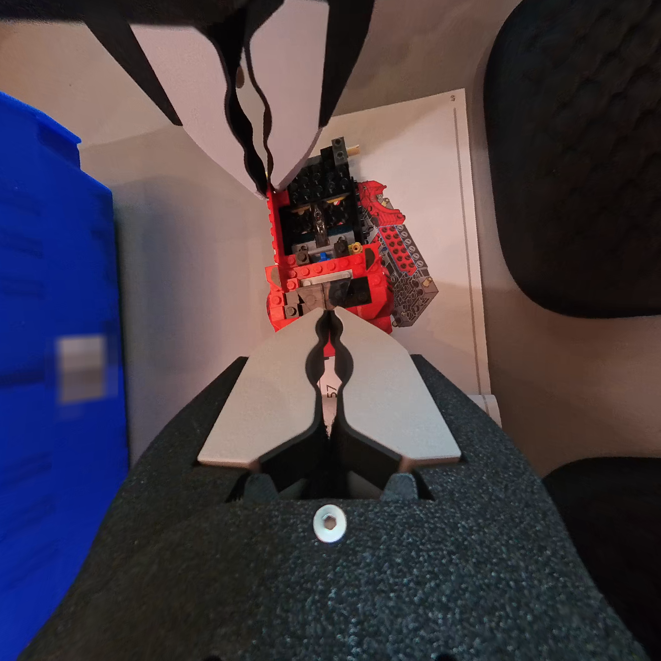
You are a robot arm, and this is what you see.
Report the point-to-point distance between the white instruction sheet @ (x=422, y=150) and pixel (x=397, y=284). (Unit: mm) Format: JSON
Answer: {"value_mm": 85}
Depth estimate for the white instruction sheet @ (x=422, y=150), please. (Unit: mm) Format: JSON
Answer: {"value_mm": 173}
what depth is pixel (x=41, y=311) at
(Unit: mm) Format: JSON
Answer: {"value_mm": 154}
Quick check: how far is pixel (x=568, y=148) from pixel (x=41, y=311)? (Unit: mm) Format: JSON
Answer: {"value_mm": 294}
